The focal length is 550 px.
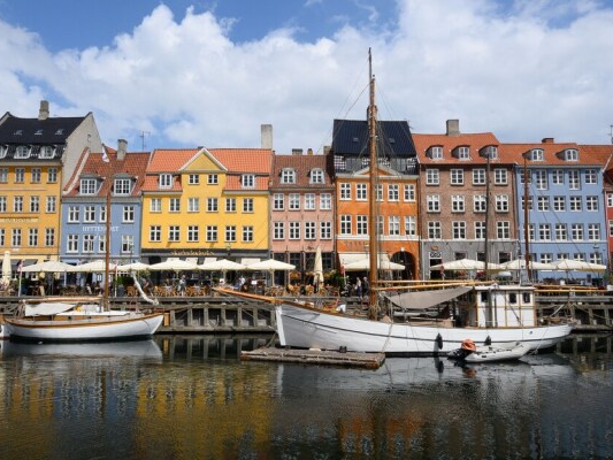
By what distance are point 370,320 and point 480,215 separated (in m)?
26.6

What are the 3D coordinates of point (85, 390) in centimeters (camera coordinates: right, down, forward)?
(-775, 563, 1901)

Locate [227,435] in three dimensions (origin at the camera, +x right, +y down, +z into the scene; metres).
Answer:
(-2.05, 5.30, 14.15)

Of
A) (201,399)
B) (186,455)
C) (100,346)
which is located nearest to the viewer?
(186,455)

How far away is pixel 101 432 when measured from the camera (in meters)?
14.3

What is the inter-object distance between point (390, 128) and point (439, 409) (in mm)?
37998

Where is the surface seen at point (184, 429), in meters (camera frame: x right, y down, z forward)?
(-3.27, 5.34, 14.62)

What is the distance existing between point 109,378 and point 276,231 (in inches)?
1072

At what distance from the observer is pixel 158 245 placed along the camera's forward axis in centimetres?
4665

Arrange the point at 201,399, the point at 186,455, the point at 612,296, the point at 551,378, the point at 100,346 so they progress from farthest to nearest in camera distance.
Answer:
1. the point at 612,296
2. the point at 100,346
3. the point at 551,378
4. the point at 201,399
5. the point at 186,455

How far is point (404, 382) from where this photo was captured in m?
20.7

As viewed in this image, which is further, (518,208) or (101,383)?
(518,208)

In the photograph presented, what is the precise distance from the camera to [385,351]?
2556 cm

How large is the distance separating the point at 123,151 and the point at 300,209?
18.3 m

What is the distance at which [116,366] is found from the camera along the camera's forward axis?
23.6m

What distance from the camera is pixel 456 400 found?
59.4 feet

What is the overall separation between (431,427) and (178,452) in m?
6.81

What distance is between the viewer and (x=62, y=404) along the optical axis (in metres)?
17.1

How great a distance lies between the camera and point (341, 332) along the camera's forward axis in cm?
2489

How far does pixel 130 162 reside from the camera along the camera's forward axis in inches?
1994

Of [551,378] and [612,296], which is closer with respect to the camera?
[551,378]

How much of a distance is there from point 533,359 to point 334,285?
1621cm
